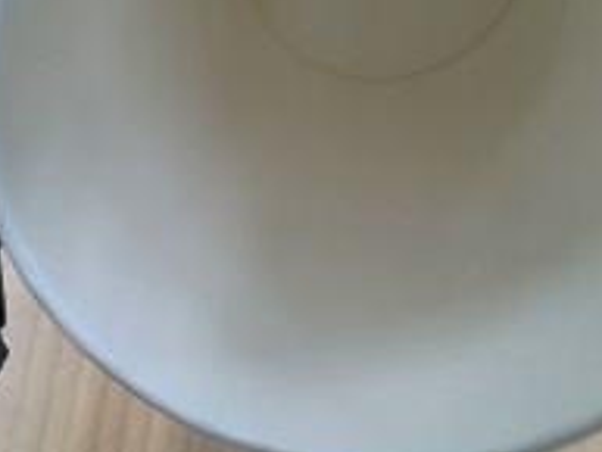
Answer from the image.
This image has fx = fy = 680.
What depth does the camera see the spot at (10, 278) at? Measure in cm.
Around 17.5 cm
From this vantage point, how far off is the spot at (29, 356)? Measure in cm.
Around 17.1 cm
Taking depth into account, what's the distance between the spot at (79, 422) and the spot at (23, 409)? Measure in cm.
Around 1.5 cm
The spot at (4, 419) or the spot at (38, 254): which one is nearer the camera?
The spot at (38, 254)
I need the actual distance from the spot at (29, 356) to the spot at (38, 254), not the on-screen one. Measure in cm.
Around 11.6 cm
